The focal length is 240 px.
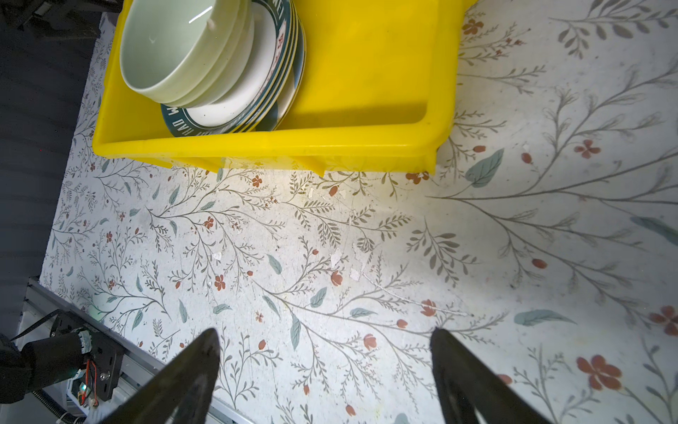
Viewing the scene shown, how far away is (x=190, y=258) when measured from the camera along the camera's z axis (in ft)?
1.035

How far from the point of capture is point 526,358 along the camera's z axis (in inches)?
6.27

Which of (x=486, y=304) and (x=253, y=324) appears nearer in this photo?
(x=486, y=304)

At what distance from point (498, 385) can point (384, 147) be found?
96mm

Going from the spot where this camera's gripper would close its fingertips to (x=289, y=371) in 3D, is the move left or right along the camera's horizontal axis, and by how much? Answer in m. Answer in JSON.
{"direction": "left", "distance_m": 0.036}

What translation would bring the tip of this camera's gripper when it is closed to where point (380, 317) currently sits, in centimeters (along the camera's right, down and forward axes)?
(4.6, 3.8, 10.9)

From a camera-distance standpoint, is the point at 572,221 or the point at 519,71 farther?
the point at 519,71

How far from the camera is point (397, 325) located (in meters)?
0.197

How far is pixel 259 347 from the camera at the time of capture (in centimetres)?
25.1

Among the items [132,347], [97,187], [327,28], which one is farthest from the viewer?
[97,187]

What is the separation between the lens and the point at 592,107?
0.163 metres

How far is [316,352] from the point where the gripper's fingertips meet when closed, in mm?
151

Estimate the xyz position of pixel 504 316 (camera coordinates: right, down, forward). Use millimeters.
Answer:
(125, 72, 168)

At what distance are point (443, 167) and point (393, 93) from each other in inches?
3.12

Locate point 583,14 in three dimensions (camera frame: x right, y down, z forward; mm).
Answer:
(186, -131, 172)

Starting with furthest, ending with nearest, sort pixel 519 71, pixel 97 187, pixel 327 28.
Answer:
pixel 97 187, pixel 327 28, pixel 519 71

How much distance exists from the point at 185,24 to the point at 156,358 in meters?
0.397

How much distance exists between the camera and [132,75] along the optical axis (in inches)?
9.72

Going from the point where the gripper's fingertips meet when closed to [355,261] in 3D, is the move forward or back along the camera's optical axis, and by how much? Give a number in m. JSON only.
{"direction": "forward", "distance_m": 0.125}

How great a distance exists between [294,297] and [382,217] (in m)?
0.117

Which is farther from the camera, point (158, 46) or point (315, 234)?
point (158, 46)

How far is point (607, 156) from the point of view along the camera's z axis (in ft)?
0.513

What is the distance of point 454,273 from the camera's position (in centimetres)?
18.5

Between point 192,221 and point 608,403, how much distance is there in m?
0.404

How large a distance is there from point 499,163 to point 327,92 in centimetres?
17.1

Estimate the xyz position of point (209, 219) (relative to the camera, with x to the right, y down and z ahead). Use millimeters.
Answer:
(-154, 16, 310)

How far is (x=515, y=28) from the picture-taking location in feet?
0.623
